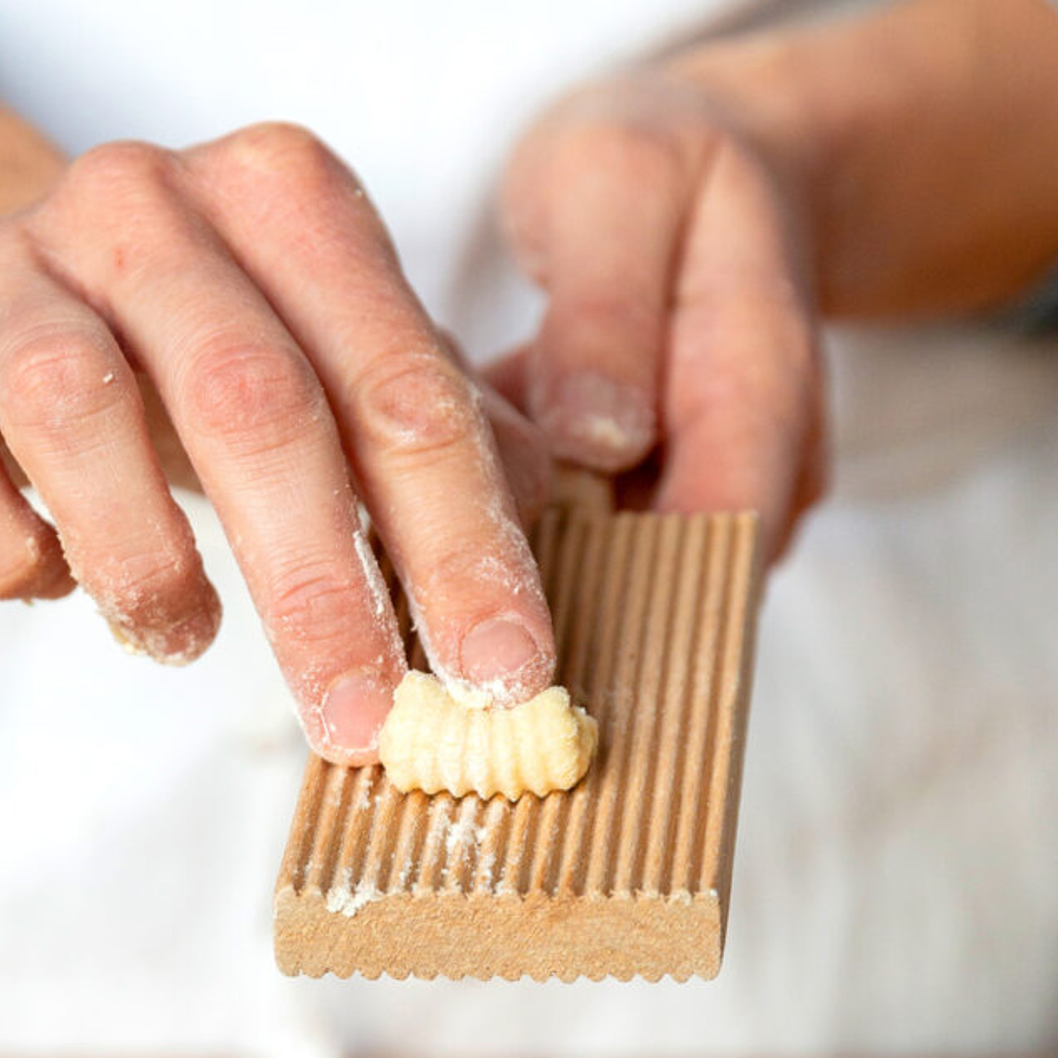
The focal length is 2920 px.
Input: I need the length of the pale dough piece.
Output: 2.9 centimetres
